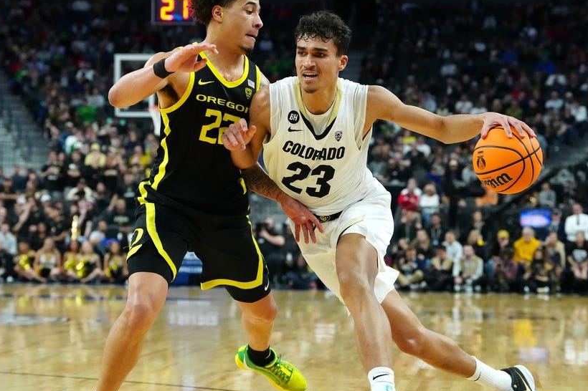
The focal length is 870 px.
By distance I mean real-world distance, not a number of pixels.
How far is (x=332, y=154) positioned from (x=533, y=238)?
37.7ft

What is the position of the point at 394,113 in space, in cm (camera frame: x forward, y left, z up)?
(449, -52, 42)

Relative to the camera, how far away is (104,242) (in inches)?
657

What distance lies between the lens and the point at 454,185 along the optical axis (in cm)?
1721

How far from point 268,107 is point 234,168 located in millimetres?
395

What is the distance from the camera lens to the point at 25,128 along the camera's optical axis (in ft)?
78.6

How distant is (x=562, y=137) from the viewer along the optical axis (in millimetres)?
19845

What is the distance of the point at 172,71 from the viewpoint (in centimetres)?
409

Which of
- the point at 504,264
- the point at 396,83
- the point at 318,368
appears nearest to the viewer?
the point at 318,368

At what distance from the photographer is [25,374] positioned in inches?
250

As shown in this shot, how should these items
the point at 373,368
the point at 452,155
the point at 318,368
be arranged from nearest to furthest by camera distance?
1. the point at 373,368
2. the point at 318,368
3. the point at 452,155

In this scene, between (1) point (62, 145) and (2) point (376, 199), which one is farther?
(1) point (62, 145)

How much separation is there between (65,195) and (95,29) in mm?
10027

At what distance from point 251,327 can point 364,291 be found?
129 centimetres

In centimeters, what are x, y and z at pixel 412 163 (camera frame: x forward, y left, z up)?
(1812, -248, 67)

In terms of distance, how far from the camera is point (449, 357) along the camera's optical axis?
4.51 metres

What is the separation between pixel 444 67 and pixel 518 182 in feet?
68.1

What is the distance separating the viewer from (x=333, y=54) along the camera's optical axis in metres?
4.44

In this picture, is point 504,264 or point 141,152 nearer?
point 504,264

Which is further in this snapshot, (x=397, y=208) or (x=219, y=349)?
(x=397, y=208)

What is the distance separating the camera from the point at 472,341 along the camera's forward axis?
849cm

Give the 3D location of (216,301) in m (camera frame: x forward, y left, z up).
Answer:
(13.36, 1.19, -1.64)

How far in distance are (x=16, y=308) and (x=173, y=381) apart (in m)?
6.46
